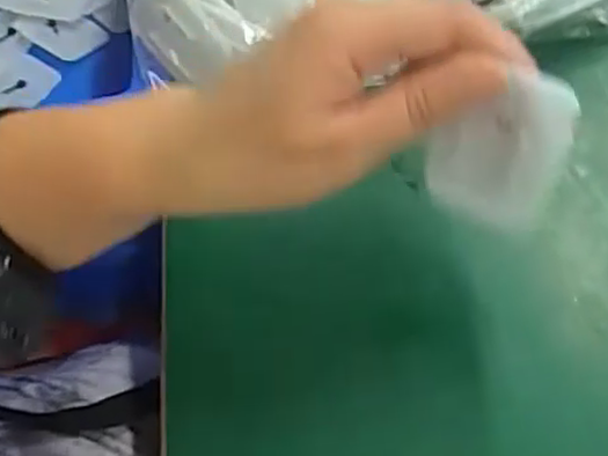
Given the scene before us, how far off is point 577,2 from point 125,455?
32.4 cm

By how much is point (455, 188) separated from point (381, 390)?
0.327ft

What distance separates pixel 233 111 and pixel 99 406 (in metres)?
0.27

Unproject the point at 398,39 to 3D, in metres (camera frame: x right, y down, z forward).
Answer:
(0.029, -0.057, 0.218)

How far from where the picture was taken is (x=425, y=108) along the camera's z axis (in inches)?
8.67

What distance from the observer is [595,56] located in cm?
35.4

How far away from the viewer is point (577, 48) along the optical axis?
351 mm

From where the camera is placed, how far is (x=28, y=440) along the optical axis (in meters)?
0.40

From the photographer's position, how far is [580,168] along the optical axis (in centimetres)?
32.7

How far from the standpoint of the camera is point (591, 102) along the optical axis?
34.3cm

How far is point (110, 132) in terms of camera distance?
26.9cm

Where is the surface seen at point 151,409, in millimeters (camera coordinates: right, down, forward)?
(-85, 101, 455)

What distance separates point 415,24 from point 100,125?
0.12m

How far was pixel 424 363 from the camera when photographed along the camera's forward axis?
1.034 feet

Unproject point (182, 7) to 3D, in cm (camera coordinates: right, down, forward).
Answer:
(-5.7, -10.5, 34.9)

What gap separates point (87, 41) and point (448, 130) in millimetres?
410

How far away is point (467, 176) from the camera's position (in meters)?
0.25
